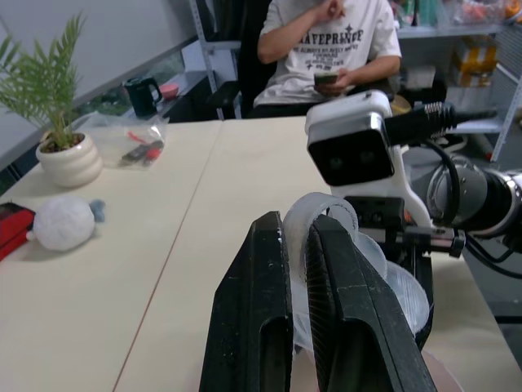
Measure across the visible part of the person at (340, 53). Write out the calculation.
Physical size ≈ 52.4 cm
Edge pixels: (258, 53), (400, 53)
Size in the image = 400 - 258 = 142 px
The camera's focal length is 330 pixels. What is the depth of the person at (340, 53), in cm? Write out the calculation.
Distance from the camera = focal length * physical size / size in the image = 330 * 52.4 / 142 = 121.8 cm
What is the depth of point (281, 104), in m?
1.198
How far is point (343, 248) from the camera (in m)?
0.078
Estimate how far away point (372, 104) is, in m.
0.165
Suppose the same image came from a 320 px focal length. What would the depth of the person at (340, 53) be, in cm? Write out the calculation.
Distance from the camera = focal length * physical size / size in the image = 320 * 52.4 / 142 = 118.1 cm
